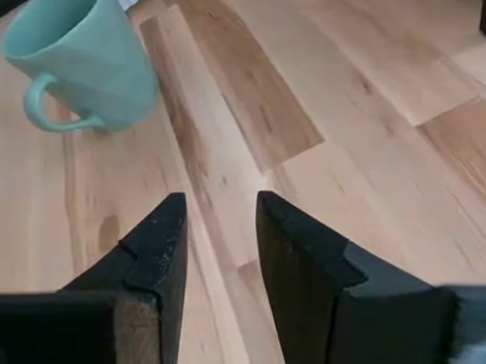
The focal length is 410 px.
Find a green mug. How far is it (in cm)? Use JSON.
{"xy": [70, 40], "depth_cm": 26.0}
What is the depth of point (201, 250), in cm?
24.0
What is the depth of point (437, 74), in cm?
24.0
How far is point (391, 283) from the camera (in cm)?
6.2
